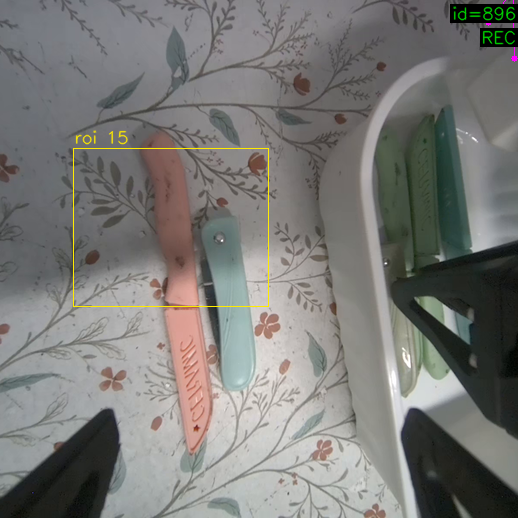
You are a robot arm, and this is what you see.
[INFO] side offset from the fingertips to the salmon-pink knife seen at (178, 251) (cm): left by 4
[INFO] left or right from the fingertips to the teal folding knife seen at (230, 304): left
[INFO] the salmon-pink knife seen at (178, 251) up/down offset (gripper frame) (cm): up by 2
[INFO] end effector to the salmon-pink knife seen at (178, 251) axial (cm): 8
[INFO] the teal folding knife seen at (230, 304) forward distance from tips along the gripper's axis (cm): 7
